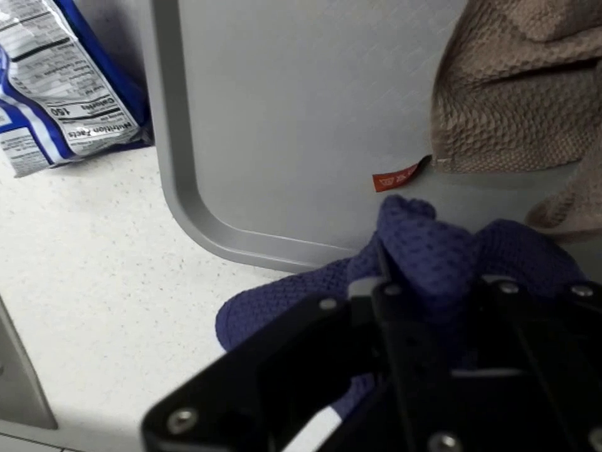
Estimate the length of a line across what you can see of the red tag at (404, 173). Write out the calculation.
Real size ≈ 3.7 cm
Opposite edges: (373, 185), (426, 166)
Size in pixels = sqrt((426 - 373)^2 + (185 - 166)^2) = 56 px
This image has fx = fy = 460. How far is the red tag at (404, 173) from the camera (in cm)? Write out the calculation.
Distance from the camera = focal length * real size / size in pixels = 460 * 3.7 / 56 = 30.4 cm
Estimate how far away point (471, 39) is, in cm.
25.1
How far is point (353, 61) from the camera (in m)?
0.277
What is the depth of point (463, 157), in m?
0.274
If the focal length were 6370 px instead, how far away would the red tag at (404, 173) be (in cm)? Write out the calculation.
Distance from the camera = focal length * real size / size in pixels = 6370 * 3.7 / 56 = 420.9 cm
